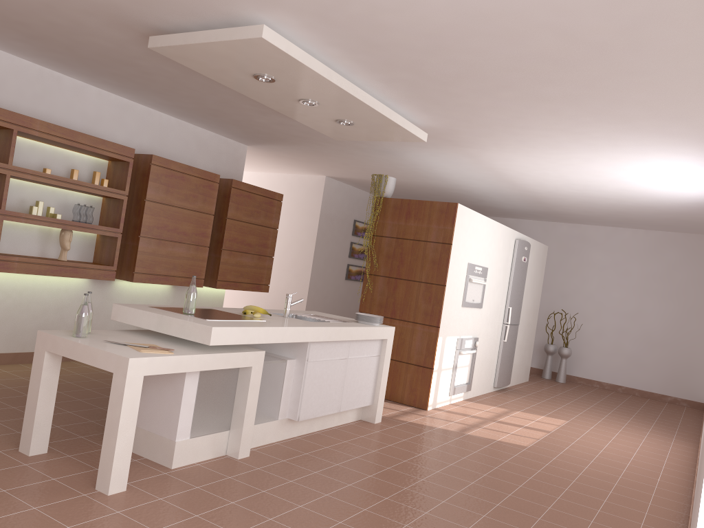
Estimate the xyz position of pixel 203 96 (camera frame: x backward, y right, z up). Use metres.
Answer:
(-5.24, -1.28, 1.44)

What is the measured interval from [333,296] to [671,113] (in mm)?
6057

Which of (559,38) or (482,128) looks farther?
(482,128)

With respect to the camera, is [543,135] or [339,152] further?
[339,152]

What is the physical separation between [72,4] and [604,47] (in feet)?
9.74

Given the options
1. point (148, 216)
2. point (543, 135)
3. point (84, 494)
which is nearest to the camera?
point (84, 494)

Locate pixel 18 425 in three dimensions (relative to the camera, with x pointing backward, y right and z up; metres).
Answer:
(-3.62, -1.98, -0.96)

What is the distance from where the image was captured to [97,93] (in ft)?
18.1

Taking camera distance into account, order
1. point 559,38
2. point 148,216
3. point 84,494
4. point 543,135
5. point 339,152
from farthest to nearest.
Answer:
point 339,152
point 148,216
point 543,135
point 559,38
point 84,494

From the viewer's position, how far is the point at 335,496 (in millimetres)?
3259

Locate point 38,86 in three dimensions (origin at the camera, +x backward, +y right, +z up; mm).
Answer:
(-5043, -2590, 1464)

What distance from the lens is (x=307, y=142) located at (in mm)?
6539

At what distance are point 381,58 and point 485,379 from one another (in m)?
4.61

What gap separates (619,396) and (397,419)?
16.3ft

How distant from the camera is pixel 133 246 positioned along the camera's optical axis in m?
5.68

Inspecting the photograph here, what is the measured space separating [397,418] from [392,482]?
168cm

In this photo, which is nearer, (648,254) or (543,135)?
(543,135)

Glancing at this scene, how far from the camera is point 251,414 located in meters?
3.66

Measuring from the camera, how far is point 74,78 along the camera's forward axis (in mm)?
5273

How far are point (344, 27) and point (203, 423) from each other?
233cm

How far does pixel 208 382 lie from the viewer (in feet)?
11.3

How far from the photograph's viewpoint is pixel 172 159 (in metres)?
6.32

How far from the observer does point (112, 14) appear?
3.63m
